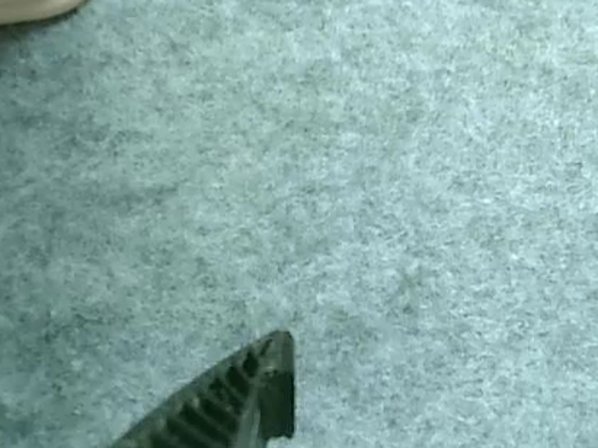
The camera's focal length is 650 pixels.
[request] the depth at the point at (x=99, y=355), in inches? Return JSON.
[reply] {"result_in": 6.2}
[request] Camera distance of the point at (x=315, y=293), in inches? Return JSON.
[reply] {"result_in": 6.4}
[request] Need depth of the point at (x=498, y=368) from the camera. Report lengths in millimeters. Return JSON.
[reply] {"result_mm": 162}
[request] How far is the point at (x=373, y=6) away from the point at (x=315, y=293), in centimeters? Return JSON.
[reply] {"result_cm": 8.6}
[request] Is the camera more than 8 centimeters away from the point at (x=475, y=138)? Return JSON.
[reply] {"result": true}
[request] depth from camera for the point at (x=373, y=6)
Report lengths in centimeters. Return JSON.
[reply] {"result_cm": 18.8}
